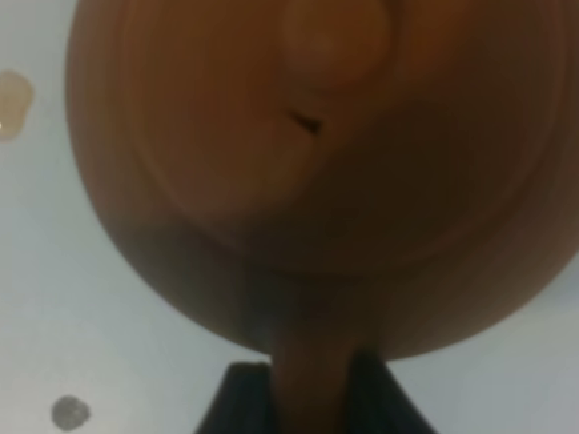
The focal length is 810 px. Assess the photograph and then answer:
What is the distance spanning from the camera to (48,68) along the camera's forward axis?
0.178 m

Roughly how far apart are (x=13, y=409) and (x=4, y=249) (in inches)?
1.56

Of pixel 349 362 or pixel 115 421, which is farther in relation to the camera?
pixel 115 421

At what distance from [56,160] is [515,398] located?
12.1 centimetres

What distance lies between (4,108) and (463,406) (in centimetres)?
12.7

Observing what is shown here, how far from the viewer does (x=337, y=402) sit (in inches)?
4.26

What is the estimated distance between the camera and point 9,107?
181 millimetres

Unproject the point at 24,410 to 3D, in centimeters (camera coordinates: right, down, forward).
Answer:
(-6.4, 4.7, 19.7)

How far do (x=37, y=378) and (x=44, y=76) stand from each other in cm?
7.2

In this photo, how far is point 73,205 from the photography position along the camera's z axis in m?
0.185

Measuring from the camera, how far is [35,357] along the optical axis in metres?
0.194

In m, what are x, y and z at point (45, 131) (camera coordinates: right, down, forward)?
(-0.055, -0.019, 0.182)

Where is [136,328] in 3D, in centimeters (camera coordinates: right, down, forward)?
(-3.6, 2.6, 19.2)

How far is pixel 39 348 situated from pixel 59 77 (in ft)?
0.211

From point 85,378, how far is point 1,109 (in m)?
0.066

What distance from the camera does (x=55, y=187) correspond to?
0.184 meters

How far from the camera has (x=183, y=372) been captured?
0.639 ft

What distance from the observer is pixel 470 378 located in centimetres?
19.4

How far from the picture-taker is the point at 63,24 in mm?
176

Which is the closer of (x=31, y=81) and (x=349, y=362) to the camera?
(x=349, y=362)
